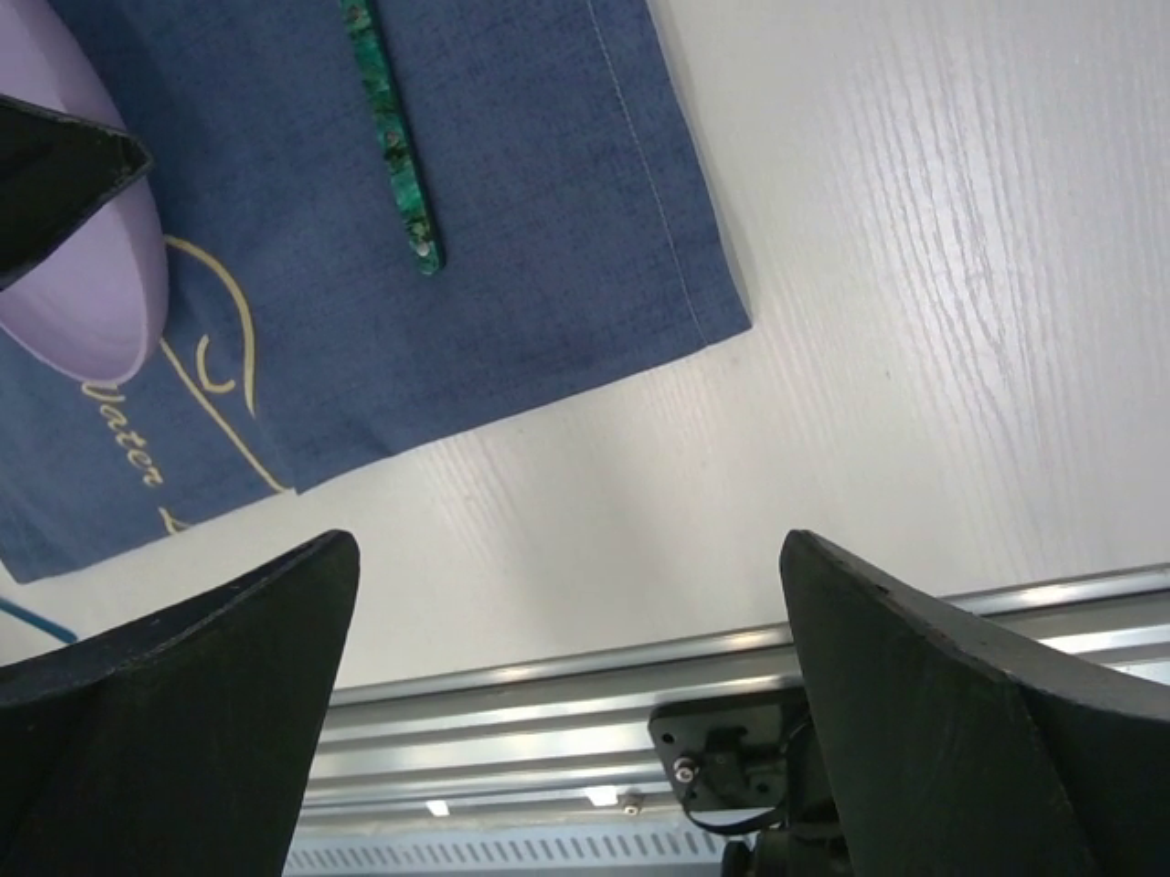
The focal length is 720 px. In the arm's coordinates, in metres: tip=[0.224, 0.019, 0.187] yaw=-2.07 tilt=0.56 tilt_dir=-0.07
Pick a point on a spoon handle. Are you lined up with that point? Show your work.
Spoon handle: at (393, 154)
Where the gripper would land: (675, 349)
Gap right in the picture ~ -0.121 m
Gap up in the picture ~ 0.078 m
Picture right, in the arm's axes = (cos(yaw), sin(yaw)) = (cos(-2.07), sin(-2.07)) = (-0.479, -0.878)
Picture up, in the arm's axes = (-sin(yaw), cos(yaw)) = (0.878, -0.479)
Move = gap right * picture right + gap up * picture up = -0.121 * (-0.479, -0.878) + 0.078 * (0.878, -0.479) = (0.126, 0.069) m
Goal = tip + move = (0.224, 0.019) + (0.126, 0.069) = (0.350, 0.088) m
Length of the move = sqrt(0.126**2 + 0.069**2) = 0.144 m
Lined up (within 0.02 m)? 0.144 >= 0.02, so no
